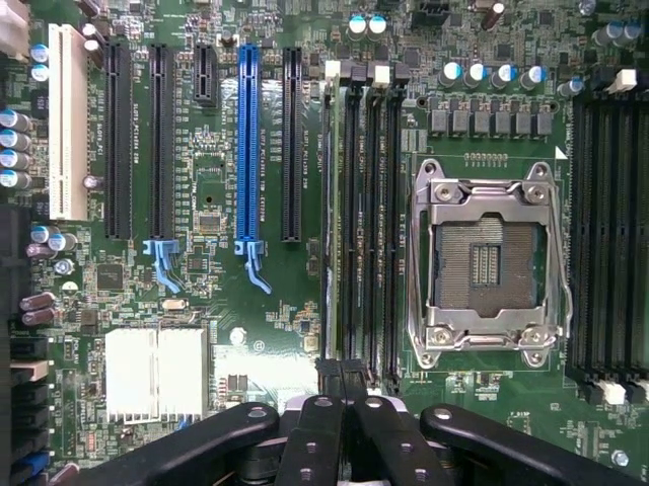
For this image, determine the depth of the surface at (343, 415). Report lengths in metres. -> 0.103 metres
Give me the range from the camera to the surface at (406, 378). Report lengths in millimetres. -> 198 millimetres
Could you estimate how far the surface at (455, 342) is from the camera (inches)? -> 7.6 inches
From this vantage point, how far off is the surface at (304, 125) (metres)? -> 0.192 metres
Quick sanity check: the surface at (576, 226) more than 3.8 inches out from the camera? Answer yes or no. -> Yes
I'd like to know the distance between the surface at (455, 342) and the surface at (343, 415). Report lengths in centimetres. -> 10.9 centimetres
